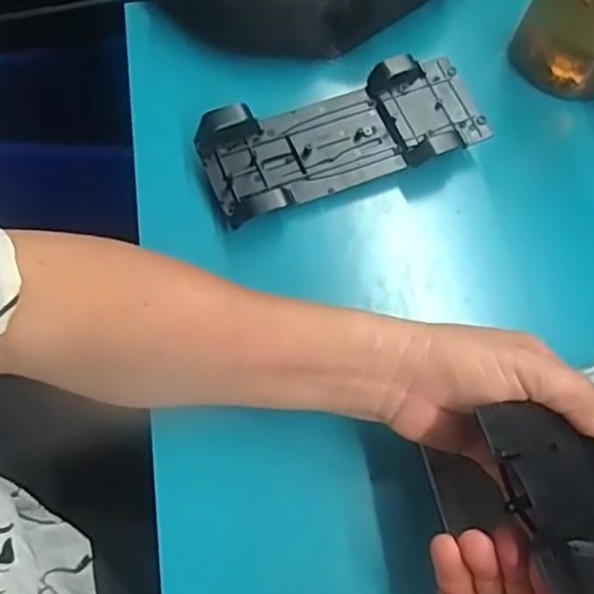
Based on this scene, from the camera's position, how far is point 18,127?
3.353 ft

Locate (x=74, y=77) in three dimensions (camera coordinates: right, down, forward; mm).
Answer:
(-337, -332, 994)

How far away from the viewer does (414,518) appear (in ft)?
1.219

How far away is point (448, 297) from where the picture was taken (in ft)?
1.420

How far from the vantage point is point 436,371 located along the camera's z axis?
1.078 feet

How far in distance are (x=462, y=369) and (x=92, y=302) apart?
0.188 metres

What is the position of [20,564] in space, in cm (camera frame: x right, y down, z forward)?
(-12.7, 12.3, 30.4)

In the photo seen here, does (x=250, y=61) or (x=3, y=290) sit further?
(x=250, y=61)

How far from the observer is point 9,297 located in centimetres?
32.2

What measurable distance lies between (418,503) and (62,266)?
9.19 inches

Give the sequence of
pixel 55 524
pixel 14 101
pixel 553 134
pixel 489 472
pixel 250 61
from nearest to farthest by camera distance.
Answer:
pixel 489 472 < pixel 55 524 < pixel 250 61 < pixel 553 134 < pixel 14 101

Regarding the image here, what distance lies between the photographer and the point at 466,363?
0.326m

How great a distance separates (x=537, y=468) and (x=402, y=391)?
0.072 m

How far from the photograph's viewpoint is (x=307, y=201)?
43.4cm

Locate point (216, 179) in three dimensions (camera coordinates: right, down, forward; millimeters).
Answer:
(-53, -77, 434)

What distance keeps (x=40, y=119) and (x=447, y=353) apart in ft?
2.908

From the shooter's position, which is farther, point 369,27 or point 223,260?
point 369,27

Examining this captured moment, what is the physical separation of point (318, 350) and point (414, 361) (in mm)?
49

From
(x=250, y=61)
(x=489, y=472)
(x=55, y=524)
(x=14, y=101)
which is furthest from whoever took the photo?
(x=14, y=101)

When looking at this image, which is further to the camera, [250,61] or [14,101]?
[14,101]

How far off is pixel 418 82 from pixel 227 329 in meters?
0.245

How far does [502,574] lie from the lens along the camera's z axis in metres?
0.304

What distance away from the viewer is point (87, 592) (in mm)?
412
